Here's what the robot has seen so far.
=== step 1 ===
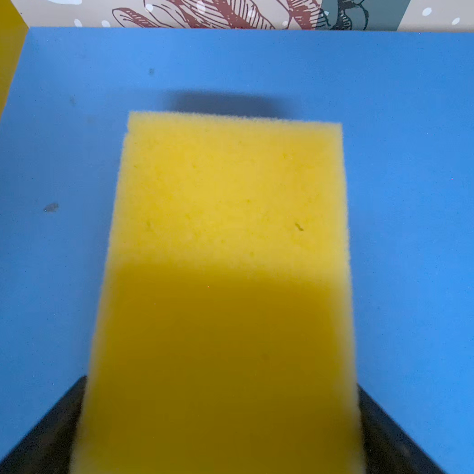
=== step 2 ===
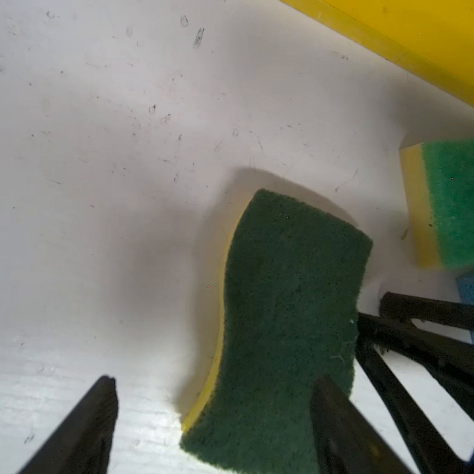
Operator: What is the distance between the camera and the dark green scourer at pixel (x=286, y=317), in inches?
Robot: 5 inches
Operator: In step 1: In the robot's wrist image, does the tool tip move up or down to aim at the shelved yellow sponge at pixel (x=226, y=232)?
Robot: up
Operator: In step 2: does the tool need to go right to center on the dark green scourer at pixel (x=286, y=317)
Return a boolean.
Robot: true
